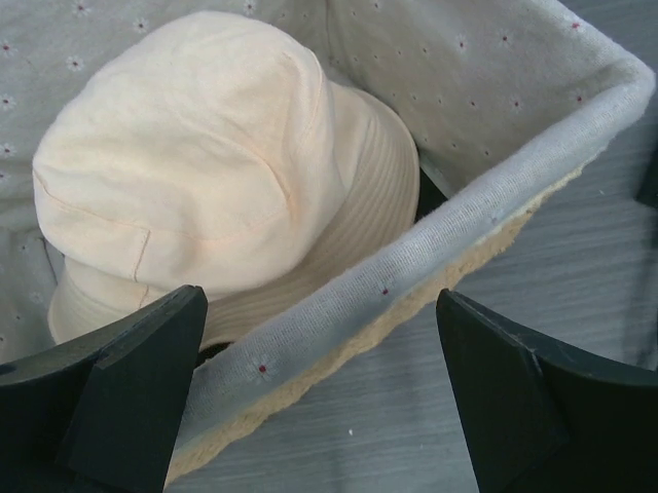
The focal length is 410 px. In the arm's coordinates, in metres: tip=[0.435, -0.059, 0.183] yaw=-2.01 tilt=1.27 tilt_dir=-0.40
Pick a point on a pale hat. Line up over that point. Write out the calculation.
Pale hat: pixel (206, 154)
Spot straight below the gripper: (348, 356)
Offset right in the picture ≈ -0.062 m
Offset up in the picture ≈ 0.082 m
Picture right, in the arm's axes = (cos(yaw), sin(yaw)) = (cos(-2.01), sin(-2.01)) = (-0.425, -0.905)
Picture up, in the arm's axes = (-sin(yaw), cos(yaw)) = (0.905, -0.425)
Move = offset right × picture right + offset up × picture up = -0.062 × (-0.425, -0.905) + 0.082 × (0.905, -0.425) = (0.101, 0.021) m
New position = tip + move = (0.435, -0.059) + (0.101, 0.021) = (0.536, -0.038) m
Length of the move = √(0.101² + 0.021²) = 0.103 m
Lined up before the move (within 0.02 m)? 0.103 ≥ 0.02, so no
